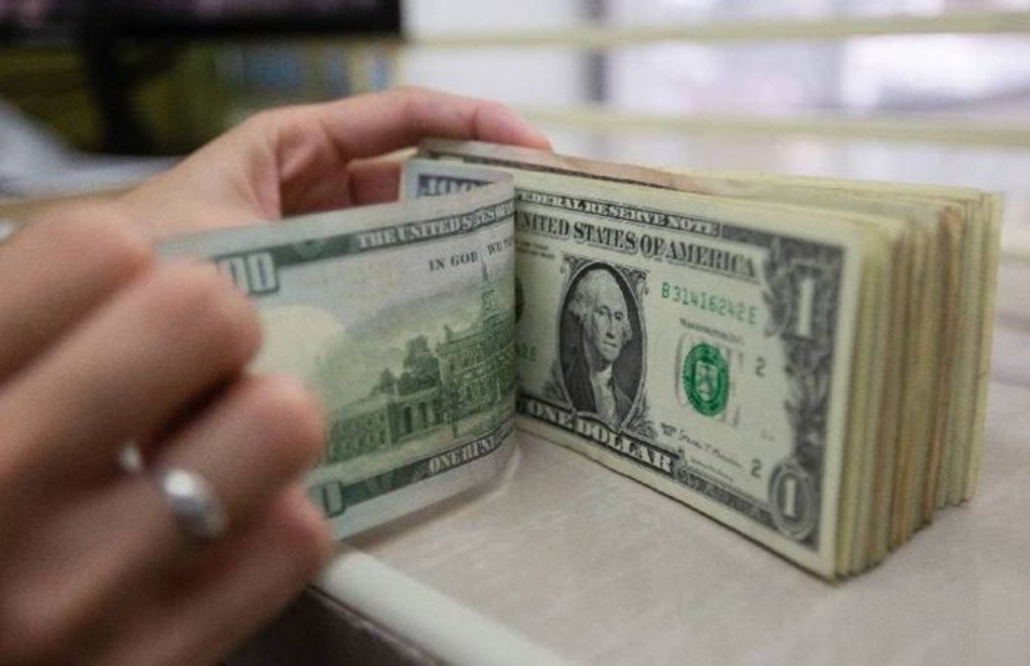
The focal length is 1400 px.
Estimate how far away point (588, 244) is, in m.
0.305
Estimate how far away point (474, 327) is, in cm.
29.8
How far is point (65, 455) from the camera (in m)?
0.214
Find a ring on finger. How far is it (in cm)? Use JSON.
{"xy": [193, 503], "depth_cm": 21.9}
